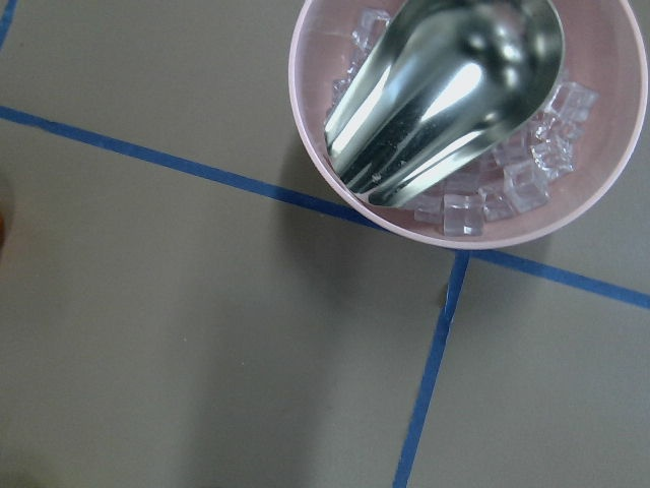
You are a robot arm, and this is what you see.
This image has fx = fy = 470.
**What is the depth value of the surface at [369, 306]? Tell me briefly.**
Approximately 0.347 meters.

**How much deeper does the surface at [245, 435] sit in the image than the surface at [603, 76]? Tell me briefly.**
0.049 meters farther.

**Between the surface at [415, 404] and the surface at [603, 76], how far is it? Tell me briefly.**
It comes to 0.249 meters.

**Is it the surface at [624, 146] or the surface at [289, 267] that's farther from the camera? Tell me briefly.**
The surface at [289, 267], by depth.

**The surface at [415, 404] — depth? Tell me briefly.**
0.339 meters or so.

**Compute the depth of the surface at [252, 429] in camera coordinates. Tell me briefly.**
The depth is 0.341 meters.

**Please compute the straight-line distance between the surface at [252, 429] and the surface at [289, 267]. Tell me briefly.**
Roughly 0.120 meters.

